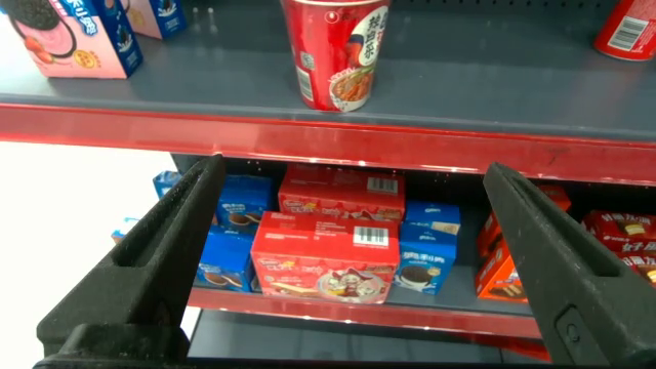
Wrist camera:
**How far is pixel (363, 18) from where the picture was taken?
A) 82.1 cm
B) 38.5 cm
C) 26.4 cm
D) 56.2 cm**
C)

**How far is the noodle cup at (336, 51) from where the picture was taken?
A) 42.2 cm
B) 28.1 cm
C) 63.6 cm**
B)

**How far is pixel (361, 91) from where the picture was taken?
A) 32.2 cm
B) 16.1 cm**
A)

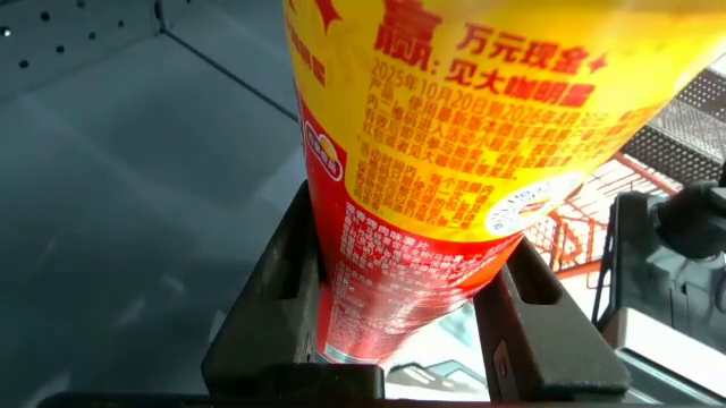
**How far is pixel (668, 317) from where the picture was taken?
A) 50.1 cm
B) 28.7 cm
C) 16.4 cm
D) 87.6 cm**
A)

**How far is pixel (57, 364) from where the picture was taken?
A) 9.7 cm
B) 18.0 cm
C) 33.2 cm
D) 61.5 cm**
B)

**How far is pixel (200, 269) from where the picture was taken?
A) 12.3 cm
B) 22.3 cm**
B)

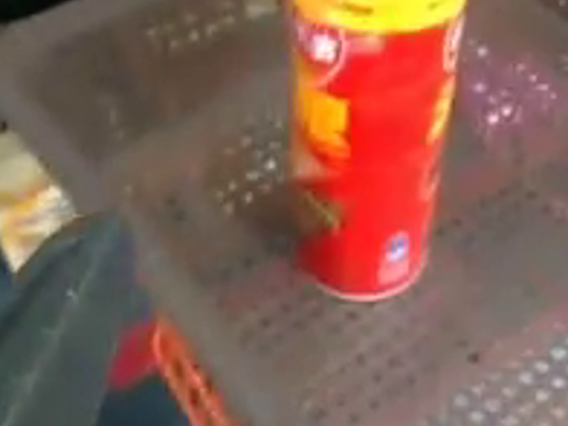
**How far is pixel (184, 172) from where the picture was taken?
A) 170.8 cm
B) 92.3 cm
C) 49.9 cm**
C)

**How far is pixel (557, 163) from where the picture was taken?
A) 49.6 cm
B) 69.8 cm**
A)

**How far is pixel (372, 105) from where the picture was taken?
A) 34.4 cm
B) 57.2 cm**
A)

